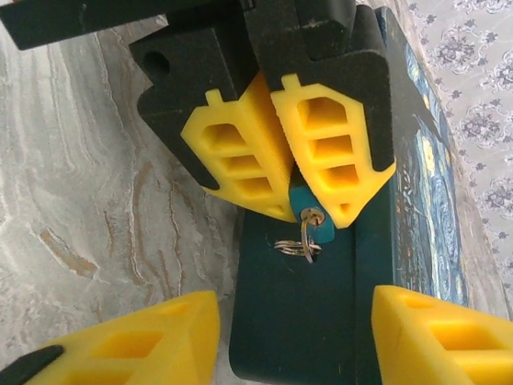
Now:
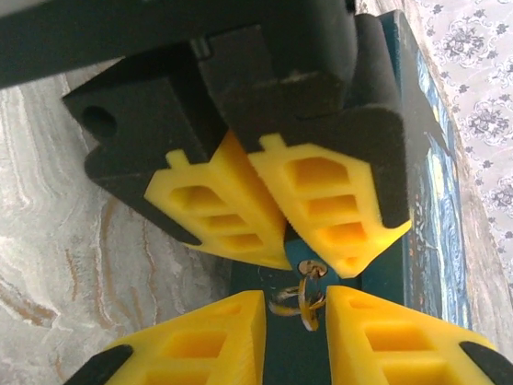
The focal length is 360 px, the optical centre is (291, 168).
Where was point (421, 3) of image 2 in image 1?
[415, 13]
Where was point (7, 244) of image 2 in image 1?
[56, 202]
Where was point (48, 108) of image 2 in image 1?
[89, 87]
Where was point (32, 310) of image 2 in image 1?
[77, 262]
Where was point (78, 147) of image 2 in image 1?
[114, 123]
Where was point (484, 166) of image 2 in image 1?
[477, 168]
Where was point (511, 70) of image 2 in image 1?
[501, 76]
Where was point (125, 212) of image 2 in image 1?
[154, 182]
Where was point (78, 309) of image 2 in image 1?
[115, 266]
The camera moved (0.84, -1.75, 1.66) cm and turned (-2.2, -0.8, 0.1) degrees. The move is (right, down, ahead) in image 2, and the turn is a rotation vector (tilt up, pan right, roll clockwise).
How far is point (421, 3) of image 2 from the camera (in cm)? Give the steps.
Match in image 1: (415, 13)
Lens distortion: small
With the camera's turn undone = (415, 13) rotated by (2.2, 0.8, -0.1) degrees = (423, -5)
Disparity in y = -5 - 3 = -8 px, too small to triangulate
Depth ≈ 50.0 cm
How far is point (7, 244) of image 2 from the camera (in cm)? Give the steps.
Match in image 1: (56, 202)
Lens distortion: small
With the camera's turn undone = (56, 202) rotated by (2.2, 0.8, -0.1) degrees = (64, 188)
Disparity in x = 64 - 7 = 57 px
Pixels from centre = 64 - 291 = -227 px
Depth = (focal length * move right - pixels from centre * move ahead) / disparity = (360 * 0.84 - (-227) * 1.66) / 57 = (302.4 - (-376.82)) / 57 = 679.22 / 57 = 11.9 cm
